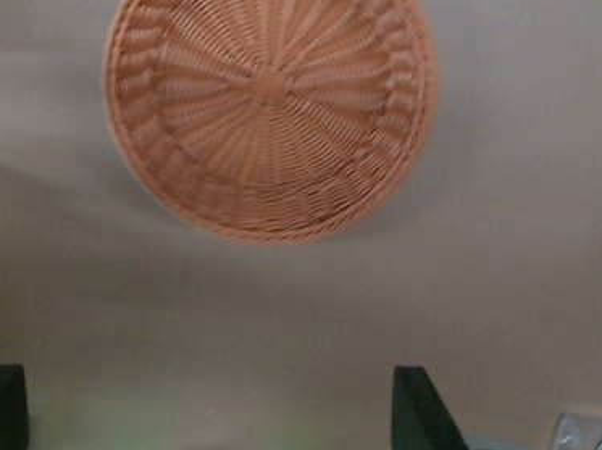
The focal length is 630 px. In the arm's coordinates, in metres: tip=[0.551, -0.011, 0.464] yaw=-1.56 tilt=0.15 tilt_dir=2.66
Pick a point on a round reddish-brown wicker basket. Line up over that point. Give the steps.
Round reddish-brown wicker basket: at (268, 75)
Going straight down, the gripper lands at: (278, 91)
Gap right in the image ≈ -0.009 m
Gap up in the image ≈ 0.016 m
Image right, in the arm's axes = (cos(yaw), sin(yaw)) = (cos(-1.56), sin(-1.56)) = (0.011, -1.000)
Image up, in the arm's axes = (-sin(yaw), cos(yaw)) = (1.000, 0.011)
Move = gap right · image right + gap up · image up = -0.009 · (0.011, -1.000) + 0.016 · (1.000, 0.011) = (0.016, 0.009) m
Target = tip + move = (0.551, -0.011) + (0.016, 0.009) = (0.567, -0.002) m
Length of the move = √(0.016² + 0.009²) = 0.018 m
Lined up before the move (within 0.02 m)? 0.018 < 0.02, so yes
